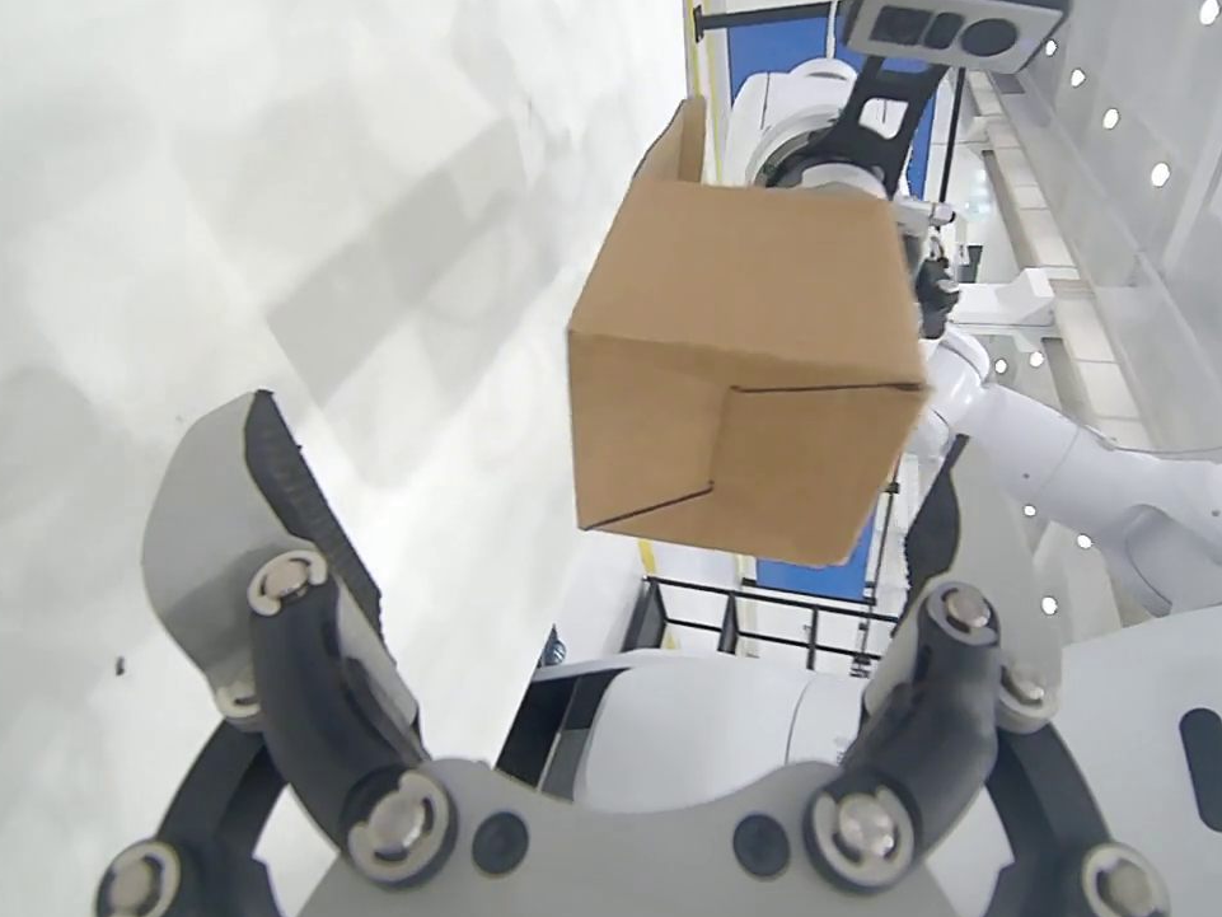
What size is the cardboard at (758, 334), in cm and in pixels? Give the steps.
Real size ≈ 11.2 cm
Edge pixels: (666, 539), (821, 195)
Size in pixels = √((821 − 666)² + (539 − 195)²) = 377 px
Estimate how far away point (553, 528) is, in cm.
41.3
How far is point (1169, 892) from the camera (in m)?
0.293
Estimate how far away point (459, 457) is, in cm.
29.4
